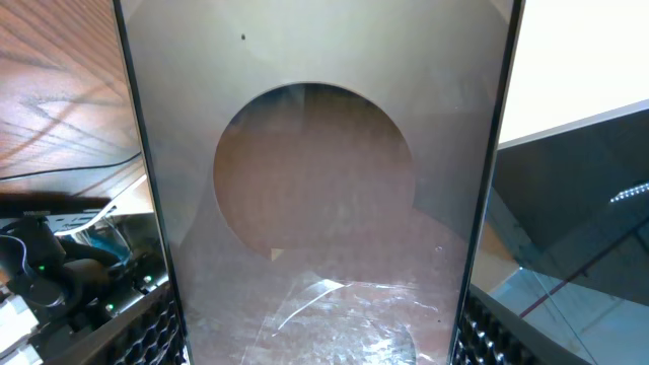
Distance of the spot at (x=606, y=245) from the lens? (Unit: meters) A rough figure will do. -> About 0.73 m.
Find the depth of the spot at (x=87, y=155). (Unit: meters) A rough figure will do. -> 0.44 m from the camera.
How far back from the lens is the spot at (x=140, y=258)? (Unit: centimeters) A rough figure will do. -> Its depth is about 43 cm.
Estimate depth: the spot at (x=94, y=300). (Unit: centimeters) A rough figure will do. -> Close to 41 cm.
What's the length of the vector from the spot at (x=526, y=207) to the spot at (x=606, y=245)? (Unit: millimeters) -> About 192 mm, straight-line.
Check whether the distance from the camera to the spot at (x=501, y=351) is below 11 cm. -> Yes.
